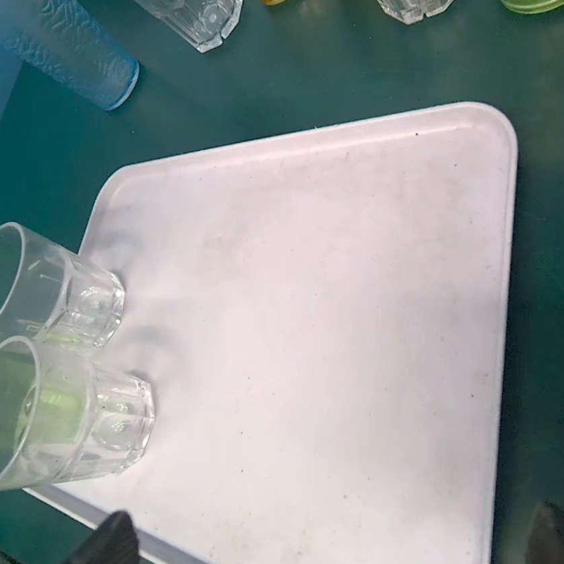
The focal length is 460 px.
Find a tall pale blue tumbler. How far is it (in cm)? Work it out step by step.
Location: (41, 25)
Opposite edges: (36, 67), (78, 1)
Apparent span = sqrt((78 - 36)**2 + (67 - 1)**2) = 78 px
Actual span ~ 7.2 cm
Distance = focal length * actual span / apparent span = 460 * 7.2 / 78 = 42.5 cm
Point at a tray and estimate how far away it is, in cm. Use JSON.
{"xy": [311, 256], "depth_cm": 29.7}
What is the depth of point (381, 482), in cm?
22.9
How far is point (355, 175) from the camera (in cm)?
29.9
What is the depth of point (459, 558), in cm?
20.1
